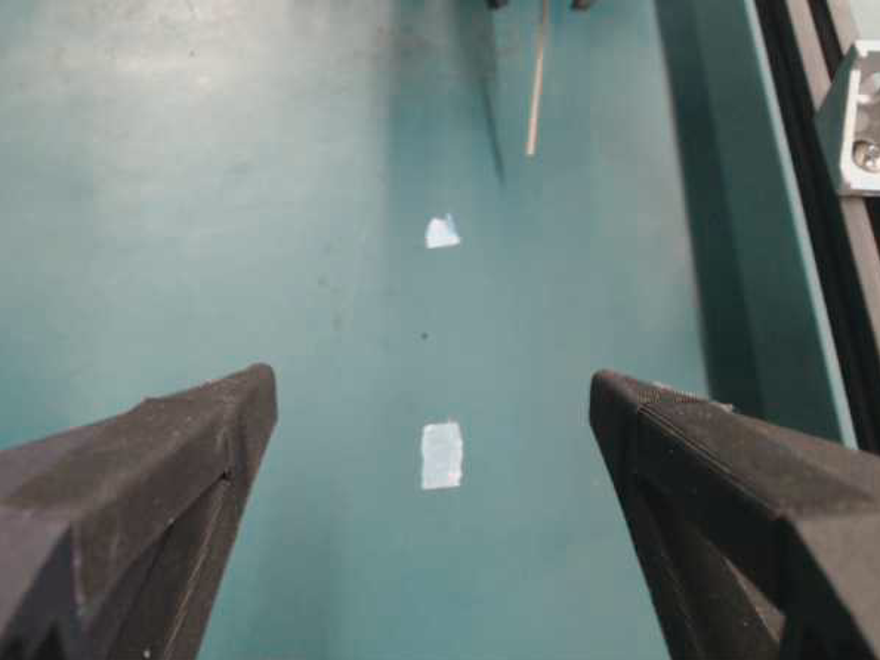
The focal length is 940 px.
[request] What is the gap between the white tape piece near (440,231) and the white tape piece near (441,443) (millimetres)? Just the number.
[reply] 58
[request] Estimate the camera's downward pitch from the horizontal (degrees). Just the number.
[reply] 57
